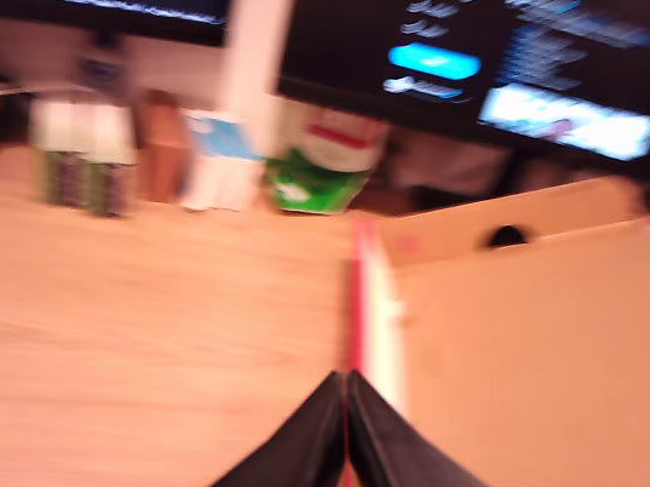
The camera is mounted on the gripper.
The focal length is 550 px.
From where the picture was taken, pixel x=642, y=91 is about 0.482 meters away.
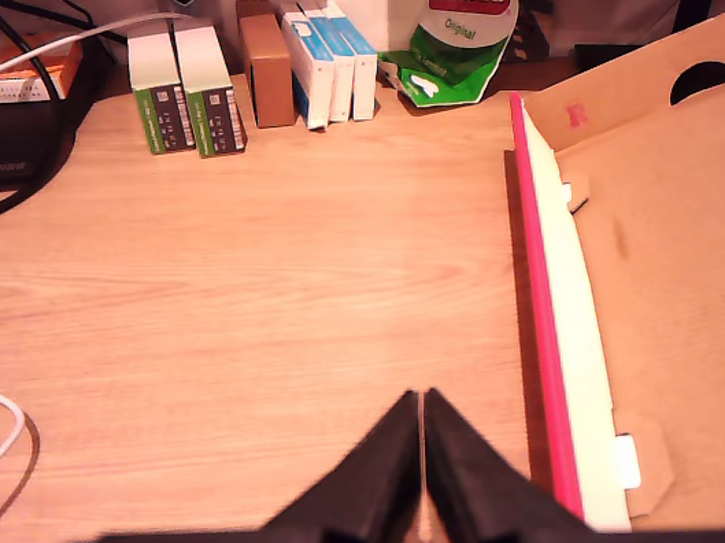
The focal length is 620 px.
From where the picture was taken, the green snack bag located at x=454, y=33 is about 0.546 meters away.
